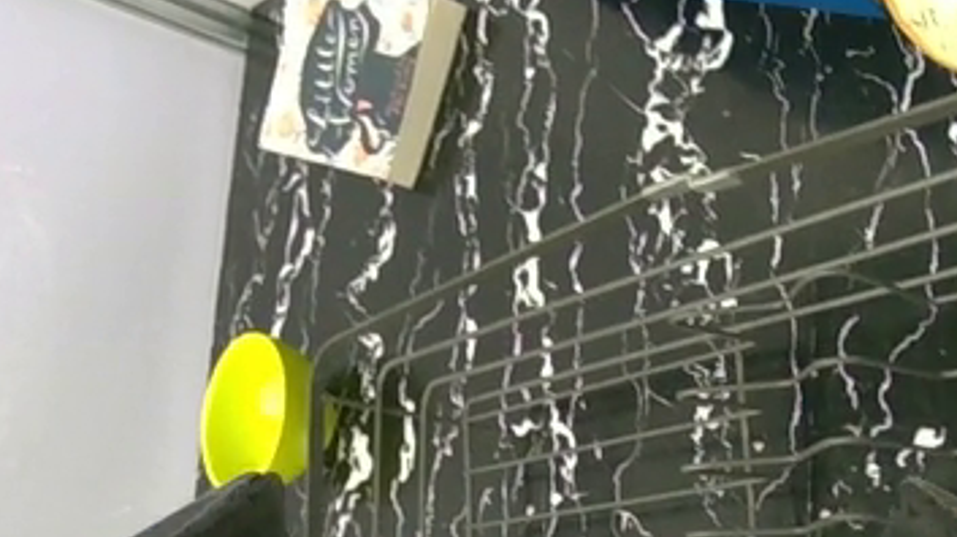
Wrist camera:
**Lateral avoidance of the dish rack at 649,459: which direction should the gripper move?**
Left

**Would the fingertips end up short of the dish rack at 649,459 if the gripper moved forward exactly 37 centimetres?**
No

